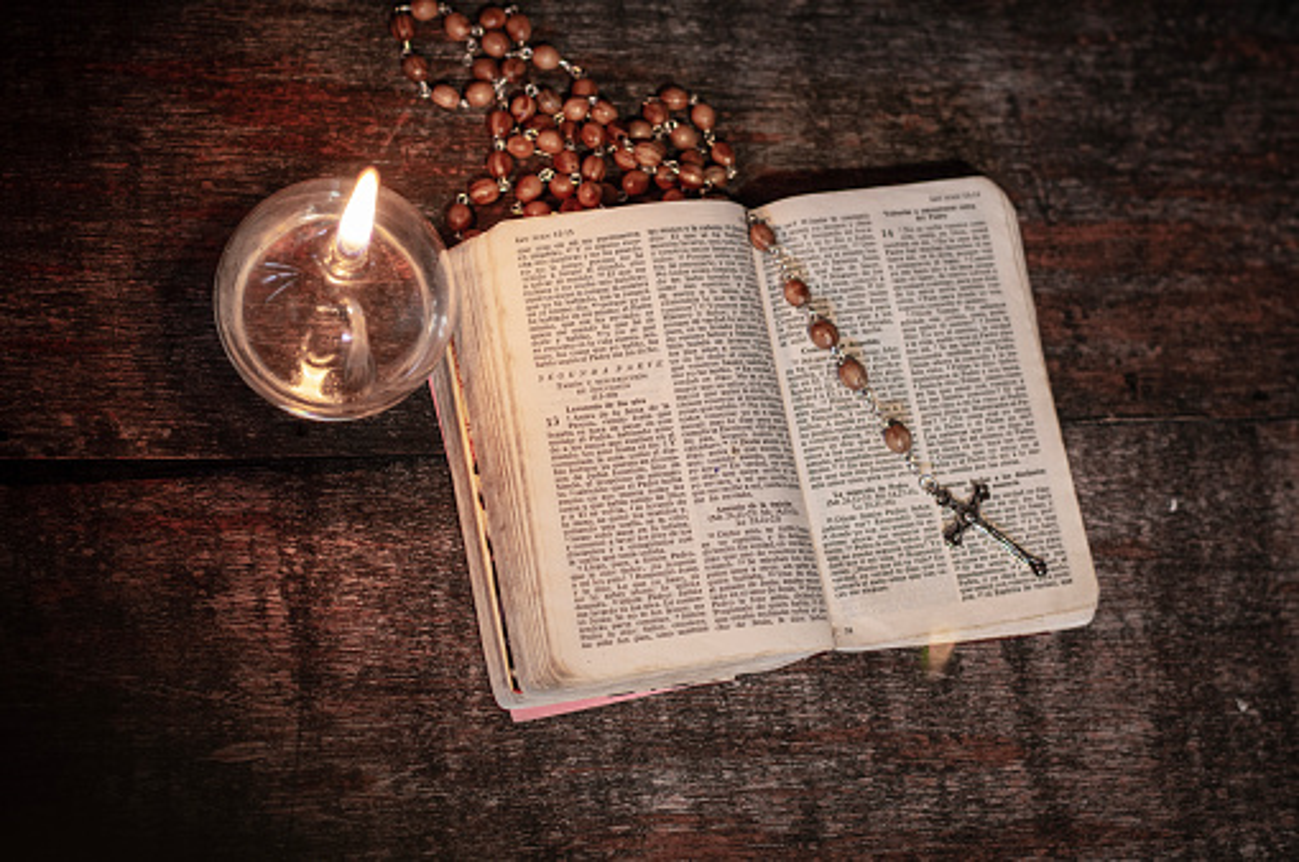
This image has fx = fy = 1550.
In this image, is the open book seen at (x=746, y=439) narrower than 8.6 centimetres? Write 1 for yes and 0 for no.
0

In this image, is the book page seen at (x=639, y=447) narrower than 20 centimetres? Write 1 for yes and 0 for no.
1

In this image, is the lamp flame seen at (x=358, y=218) narrower than 2 centimetres? Write 1 for yes and 0 for no.
1

